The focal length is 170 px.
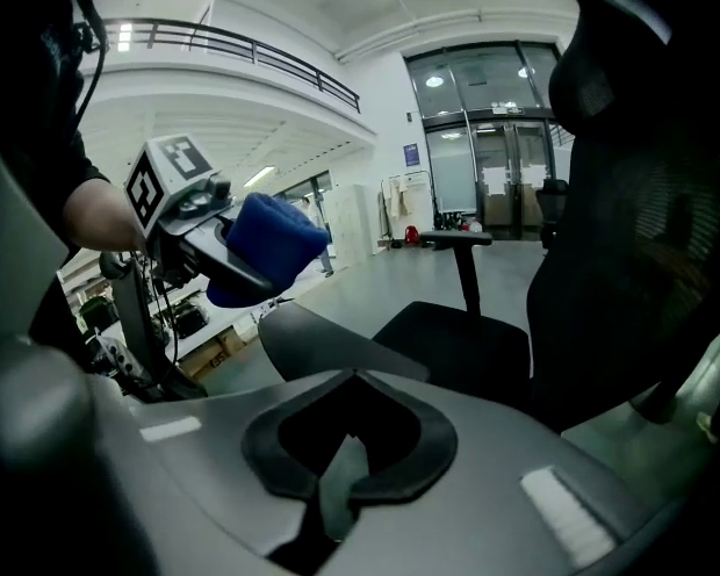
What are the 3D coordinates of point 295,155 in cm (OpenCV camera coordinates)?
(-144.9, -301.0, 325.2)

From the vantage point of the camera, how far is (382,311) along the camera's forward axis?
1725 millimetres

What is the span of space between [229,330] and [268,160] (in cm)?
370.4

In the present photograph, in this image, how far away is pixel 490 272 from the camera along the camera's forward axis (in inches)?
77.05

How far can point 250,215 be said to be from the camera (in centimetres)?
13.2

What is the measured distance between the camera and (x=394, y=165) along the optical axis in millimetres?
3175

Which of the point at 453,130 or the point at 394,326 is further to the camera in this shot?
the point at 453,130

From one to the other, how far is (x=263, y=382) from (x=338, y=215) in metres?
3.722

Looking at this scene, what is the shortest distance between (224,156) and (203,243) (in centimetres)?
381.1

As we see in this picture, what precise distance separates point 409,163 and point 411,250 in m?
1.801

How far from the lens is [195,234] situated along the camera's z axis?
0.127 m

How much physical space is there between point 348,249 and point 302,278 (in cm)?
131.1

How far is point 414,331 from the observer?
53.9 cm

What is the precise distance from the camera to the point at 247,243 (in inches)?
5.63

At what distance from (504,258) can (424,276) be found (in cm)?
138.1

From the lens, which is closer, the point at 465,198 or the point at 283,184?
the point at 465,198

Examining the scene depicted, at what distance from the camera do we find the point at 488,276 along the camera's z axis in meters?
1.859

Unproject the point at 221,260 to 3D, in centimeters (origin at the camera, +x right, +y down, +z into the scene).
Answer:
(-12.7, -2.5, 13.5)

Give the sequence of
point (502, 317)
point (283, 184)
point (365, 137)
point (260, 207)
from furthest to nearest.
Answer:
1. point (283, 184)
2. point (365, 137)
3. point (502, 317)
4. point (260, 207)

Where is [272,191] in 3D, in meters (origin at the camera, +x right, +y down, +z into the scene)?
(-2.919, -3.233, 5.026)

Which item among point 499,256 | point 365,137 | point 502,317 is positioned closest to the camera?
point 502,317

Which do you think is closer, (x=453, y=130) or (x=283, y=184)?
(x=453, y=130)

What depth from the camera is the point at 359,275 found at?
281.7cm
